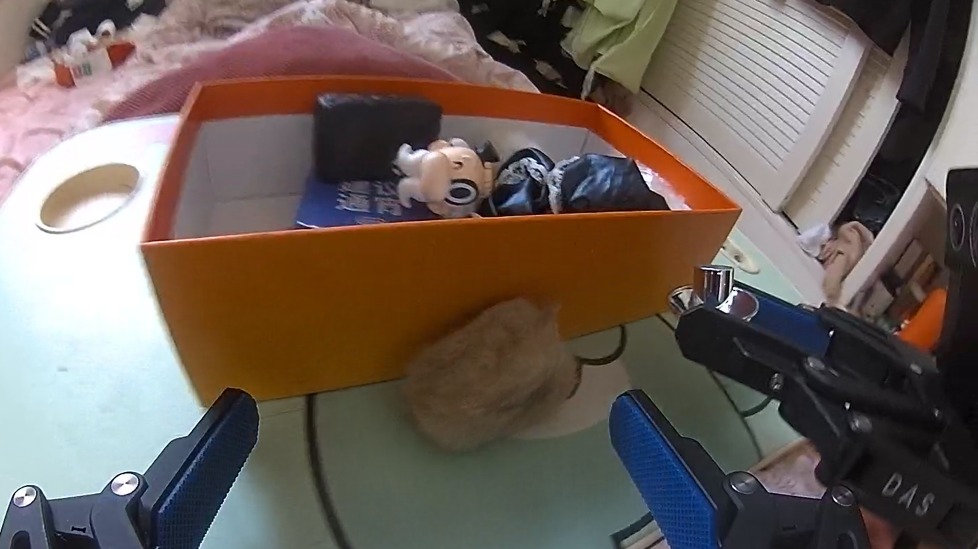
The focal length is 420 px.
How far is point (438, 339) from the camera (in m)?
0.123
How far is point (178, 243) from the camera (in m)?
0.077
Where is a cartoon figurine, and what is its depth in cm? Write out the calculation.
Pixel: (451, 175)
Edge pixels: (403, 177), (494, 177)
Size in the image = 494 - 403 = 91 px
Actual size ≈ 3.9 cm
Distance from the camera = focal length × actual size / size in the image = 420 × 3.9 / 91 = 18.0 cm
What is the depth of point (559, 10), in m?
0.990
